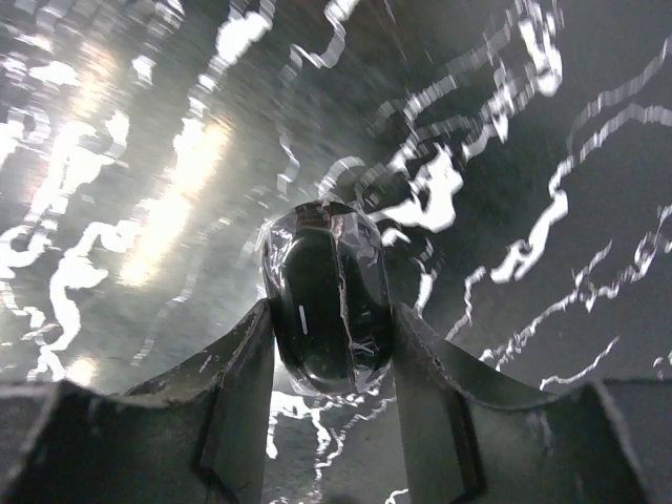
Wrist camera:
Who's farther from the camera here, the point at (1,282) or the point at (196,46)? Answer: The point at (1,282).
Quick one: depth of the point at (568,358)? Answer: Roughly 21.0 centimeters.
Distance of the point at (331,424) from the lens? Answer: Roughly 23.2 centimeters.
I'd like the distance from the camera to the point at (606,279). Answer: Roughly 20.2 centimeters.
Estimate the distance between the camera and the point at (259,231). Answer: Roughly 21.9 centimeters.
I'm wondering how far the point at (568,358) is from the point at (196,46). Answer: Roughly 24.8 centimeters.
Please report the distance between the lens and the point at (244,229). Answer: Roughly 22.0 centimeters.
